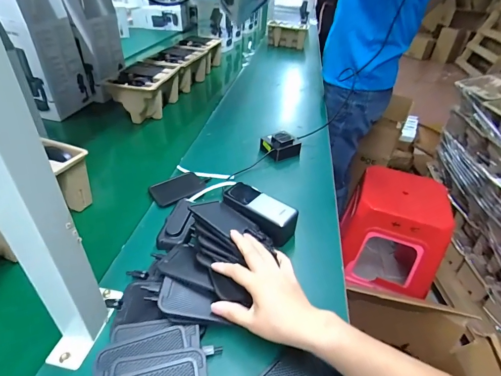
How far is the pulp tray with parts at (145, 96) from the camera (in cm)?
88.0
